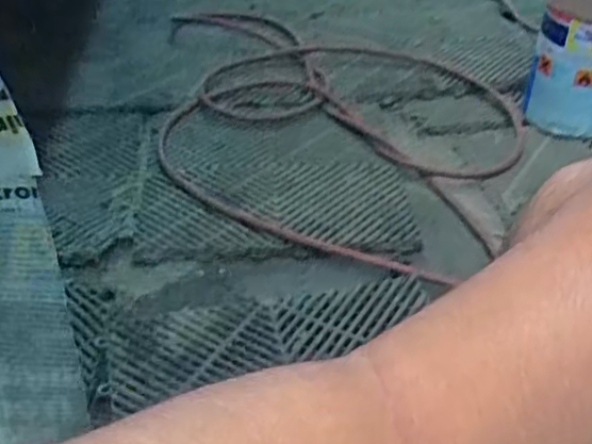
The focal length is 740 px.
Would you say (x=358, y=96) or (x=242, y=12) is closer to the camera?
(x=358, y=96)

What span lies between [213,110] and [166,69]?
0.101 meters

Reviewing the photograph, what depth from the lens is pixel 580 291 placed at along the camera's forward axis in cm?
24.2

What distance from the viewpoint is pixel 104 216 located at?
104.3 centimetres

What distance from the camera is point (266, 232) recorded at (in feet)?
3.331

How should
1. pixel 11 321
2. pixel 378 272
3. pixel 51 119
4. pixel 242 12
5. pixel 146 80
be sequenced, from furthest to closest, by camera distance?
pixel 242 12 > pixel 146 80 > pixel 51 119 > pixel 378 272 > pixel 11 321

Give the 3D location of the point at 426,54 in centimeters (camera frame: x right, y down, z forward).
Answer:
(23.2, -29.6, 133.4)

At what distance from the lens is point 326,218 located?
1035mm

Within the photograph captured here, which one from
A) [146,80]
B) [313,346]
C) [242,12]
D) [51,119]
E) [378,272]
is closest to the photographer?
[313,346]

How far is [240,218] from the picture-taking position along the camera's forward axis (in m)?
1.032

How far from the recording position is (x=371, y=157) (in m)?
1.127

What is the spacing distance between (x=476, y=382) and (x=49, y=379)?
23.0 cm

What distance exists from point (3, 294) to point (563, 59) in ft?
3.085

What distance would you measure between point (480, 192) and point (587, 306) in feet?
2.825

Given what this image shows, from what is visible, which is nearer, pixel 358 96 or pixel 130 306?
pixel 130 306

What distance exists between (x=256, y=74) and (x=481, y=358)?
1.094 meters

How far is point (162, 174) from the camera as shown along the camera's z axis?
1.113 metres

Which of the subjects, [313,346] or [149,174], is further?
[149,174]

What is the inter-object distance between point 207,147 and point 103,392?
17.76 inches

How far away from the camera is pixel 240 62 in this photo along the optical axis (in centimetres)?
130.6

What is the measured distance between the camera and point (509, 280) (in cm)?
26.3

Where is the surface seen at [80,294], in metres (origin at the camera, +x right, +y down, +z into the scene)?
(-0.267, 0.090, 0.923)

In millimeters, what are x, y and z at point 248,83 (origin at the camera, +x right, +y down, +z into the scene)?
(-80, -234, 1277)
